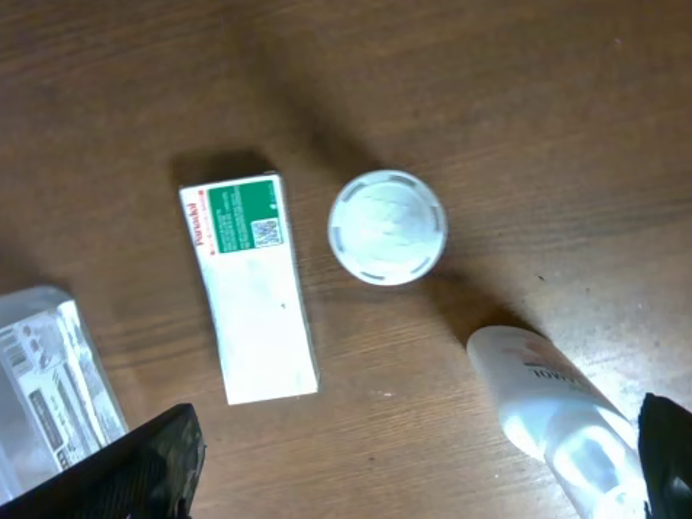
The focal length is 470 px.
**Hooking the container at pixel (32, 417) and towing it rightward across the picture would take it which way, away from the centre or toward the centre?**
toward the centre

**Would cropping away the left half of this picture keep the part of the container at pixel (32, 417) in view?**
no

